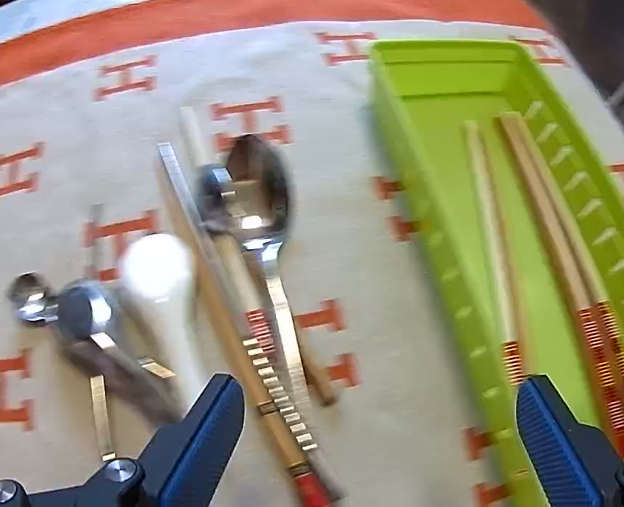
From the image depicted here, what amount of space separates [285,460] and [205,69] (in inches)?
10.43

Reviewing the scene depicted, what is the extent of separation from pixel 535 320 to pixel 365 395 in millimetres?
103

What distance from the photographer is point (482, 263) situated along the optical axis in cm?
23.5

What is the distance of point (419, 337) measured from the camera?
218mm

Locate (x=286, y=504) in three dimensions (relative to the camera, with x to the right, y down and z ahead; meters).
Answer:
(-0.015, 0.113, 0.180)

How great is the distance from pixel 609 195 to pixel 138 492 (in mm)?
261

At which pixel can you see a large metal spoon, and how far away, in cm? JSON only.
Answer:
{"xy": [257, 193], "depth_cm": 23.2}

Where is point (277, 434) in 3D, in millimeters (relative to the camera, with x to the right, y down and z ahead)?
(-17, 80, 187)

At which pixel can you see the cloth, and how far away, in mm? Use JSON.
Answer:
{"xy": [14, 181], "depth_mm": 258}

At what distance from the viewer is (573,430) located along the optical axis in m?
0.078

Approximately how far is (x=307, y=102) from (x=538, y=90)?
157 millimetres

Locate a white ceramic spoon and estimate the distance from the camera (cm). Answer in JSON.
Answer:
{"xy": [163, 283], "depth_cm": 20.8}

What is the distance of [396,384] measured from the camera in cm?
20.6

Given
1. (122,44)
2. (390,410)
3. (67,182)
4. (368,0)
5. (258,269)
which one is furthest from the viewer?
(368,0)

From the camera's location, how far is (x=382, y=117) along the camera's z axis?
0.262m

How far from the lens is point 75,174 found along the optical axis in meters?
0.260

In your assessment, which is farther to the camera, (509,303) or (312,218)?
(312,218)

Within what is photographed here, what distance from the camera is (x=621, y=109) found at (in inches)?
23.00

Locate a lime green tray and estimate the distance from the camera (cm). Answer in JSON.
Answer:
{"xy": [436, 81], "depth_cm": 28.3}

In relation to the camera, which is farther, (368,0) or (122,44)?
(368,0)

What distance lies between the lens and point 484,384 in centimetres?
19.1
